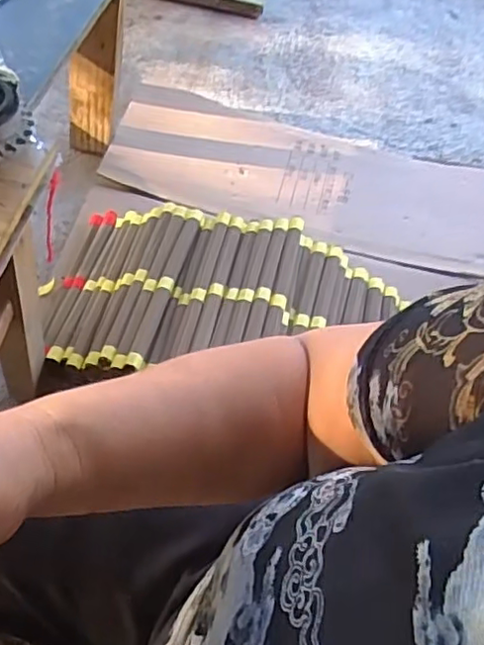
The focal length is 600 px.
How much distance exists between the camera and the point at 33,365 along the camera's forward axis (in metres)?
0.823

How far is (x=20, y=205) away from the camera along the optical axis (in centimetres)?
52.5

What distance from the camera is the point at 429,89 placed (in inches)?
59.00

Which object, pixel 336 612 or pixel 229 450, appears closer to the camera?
pixel 336 612

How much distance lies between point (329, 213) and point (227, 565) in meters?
0.985

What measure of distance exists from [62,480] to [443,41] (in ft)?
5.274

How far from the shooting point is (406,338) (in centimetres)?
28.0

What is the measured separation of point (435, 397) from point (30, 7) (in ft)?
2.018

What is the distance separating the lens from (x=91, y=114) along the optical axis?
1.119m

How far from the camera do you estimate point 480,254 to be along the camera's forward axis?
1.196 meters

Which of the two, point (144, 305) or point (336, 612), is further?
point (144, 305)

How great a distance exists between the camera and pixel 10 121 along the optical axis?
20.29 inches

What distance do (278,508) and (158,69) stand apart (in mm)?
1243

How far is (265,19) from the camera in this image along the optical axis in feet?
4.990

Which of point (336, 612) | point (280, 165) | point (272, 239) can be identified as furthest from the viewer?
point (280, 165)

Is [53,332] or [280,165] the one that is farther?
[280,165]

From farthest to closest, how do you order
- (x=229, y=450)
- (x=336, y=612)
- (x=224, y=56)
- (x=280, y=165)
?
(x=224, y=56)
(x=280, y=165)
(x=229, y=450)
(x=336, y=612)

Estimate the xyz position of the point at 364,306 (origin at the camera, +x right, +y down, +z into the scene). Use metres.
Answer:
(0.180, -0.014, 1.027)

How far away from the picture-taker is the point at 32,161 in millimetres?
548

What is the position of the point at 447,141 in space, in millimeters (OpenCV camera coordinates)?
(387, -341, 1397)

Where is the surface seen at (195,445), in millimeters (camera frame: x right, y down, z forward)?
(-23, 58, 273)

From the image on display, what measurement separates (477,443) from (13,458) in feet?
0.507

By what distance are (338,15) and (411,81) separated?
0.239 metres
